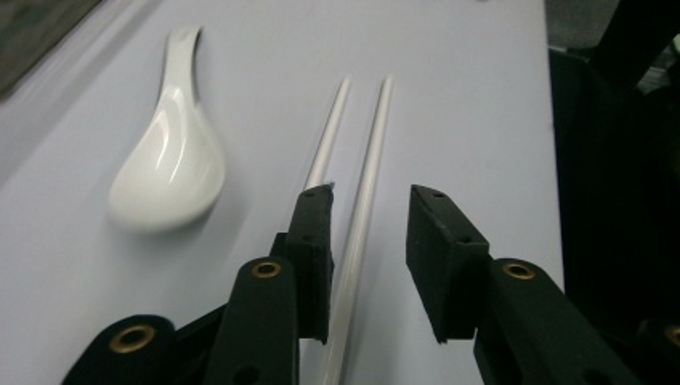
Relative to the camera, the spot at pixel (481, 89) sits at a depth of 7.6 in.
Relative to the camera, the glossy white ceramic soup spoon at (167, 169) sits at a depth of 5.8 in.
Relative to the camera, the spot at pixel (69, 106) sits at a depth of 6.8 in.
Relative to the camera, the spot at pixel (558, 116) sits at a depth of 10.9 in.
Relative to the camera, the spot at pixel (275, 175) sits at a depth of 6.3 in.
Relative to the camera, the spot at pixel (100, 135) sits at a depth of 6.5 in.
